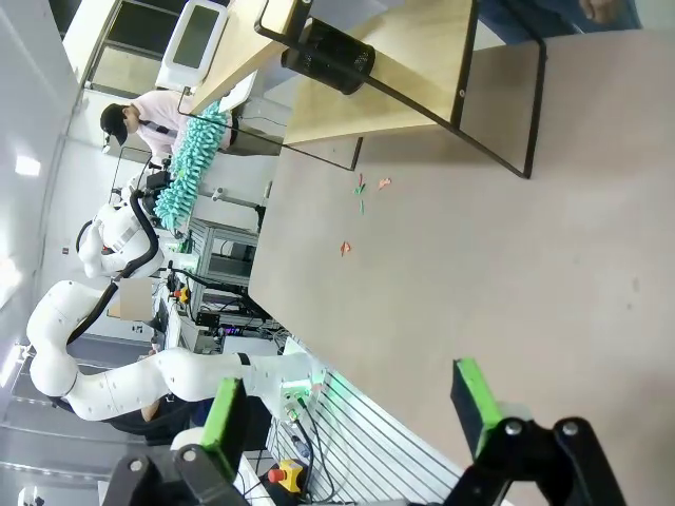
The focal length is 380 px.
Checking the point at (543, 172) against the point at (134, 20), the one with less depth is the point at (543, 172).
In this image, the depth of the point at (627, 71) is roughly 32.0 cm.
Comparing how far the point at (550, 97) and the point at (103, 41) are from the camera, the farther is the point at (103, 41).
Comparing the point at (630, 433) and the point at (606, 149), the smaller distance from the camera belongs to the point at (630, 433).
